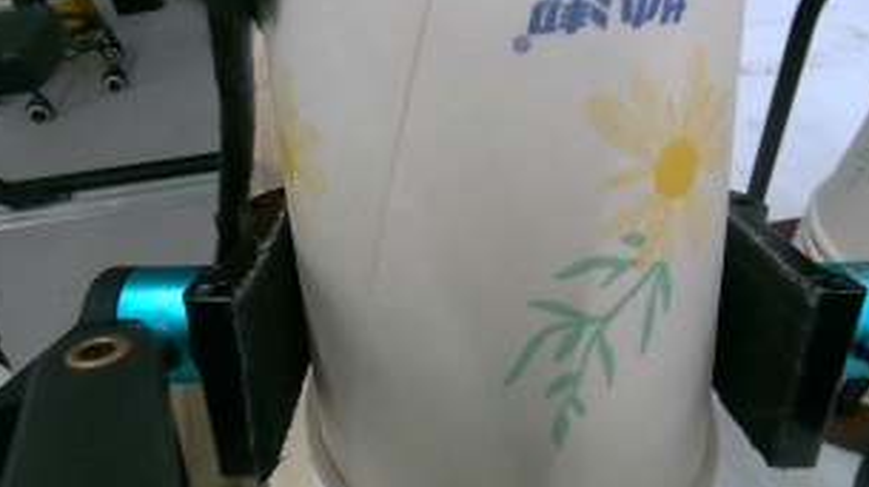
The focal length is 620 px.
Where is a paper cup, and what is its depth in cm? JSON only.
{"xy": [502, 55], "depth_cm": 6.3}
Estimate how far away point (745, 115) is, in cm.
34.2
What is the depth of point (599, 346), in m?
0.08
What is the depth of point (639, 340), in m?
0.08
